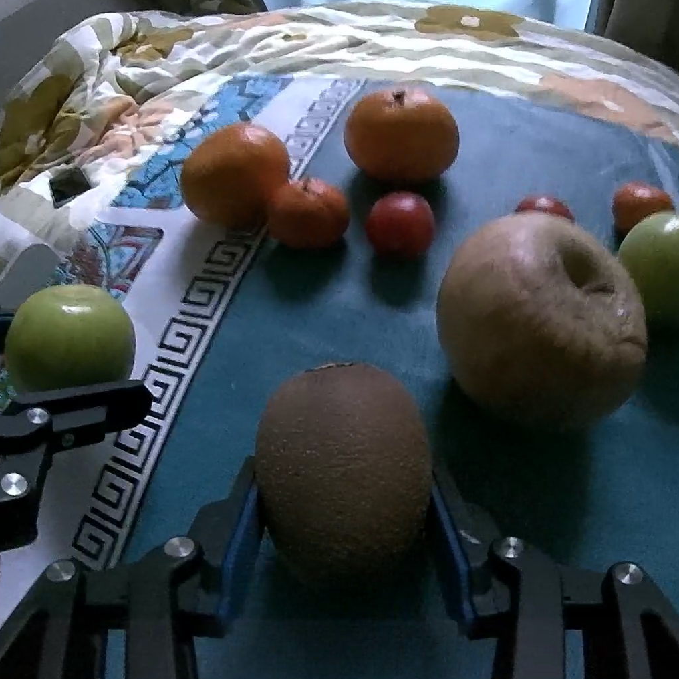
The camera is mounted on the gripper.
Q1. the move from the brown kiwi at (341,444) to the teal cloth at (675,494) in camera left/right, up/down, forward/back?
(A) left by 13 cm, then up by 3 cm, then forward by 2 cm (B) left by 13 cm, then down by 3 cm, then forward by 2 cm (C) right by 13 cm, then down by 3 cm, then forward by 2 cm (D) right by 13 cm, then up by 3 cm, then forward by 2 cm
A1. (C)

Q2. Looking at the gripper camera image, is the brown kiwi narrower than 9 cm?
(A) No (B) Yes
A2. (B)

